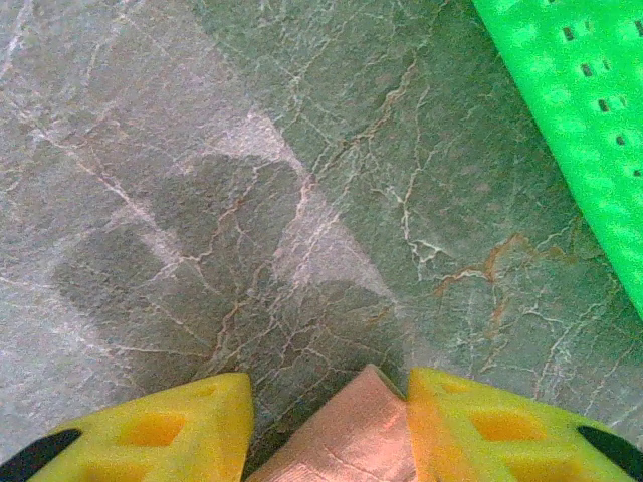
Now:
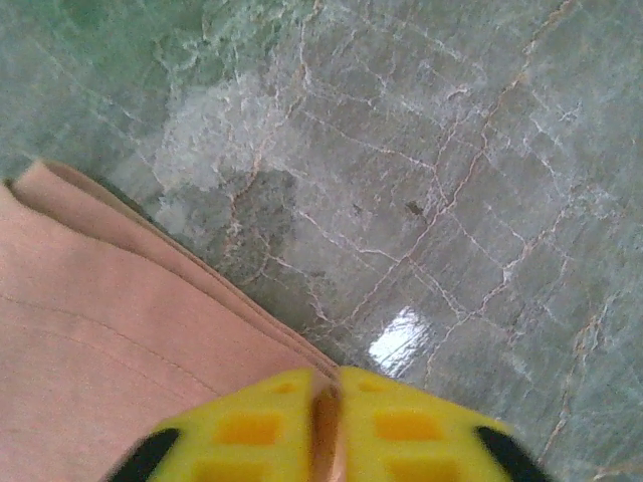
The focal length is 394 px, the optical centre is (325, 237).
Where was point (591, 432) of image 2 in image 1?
out of view
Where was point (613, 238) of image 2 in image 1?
out of view
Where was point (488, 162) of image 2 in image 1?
out of view
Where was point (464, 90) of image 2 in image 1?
out of view
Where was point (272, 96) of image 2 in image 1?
out of view
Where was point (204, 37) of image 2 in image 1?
out of view
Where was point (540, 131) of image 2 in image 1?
out of view
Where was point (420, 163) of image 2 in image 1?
out of view
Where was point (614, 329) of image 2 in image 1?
out of view
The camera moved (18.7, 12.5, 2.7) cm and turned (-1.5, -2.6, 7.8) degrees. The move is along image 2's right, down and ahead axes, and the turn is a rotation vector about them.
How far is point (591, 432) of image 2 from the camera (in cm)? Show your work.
Match in image 1: out of view, so can't triangulate
Depth: about 14.0 cm
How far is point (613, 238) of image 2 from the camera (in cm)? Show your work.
Match in image 1: out of view, so can't triangulate
Depth: about 13.6 cm
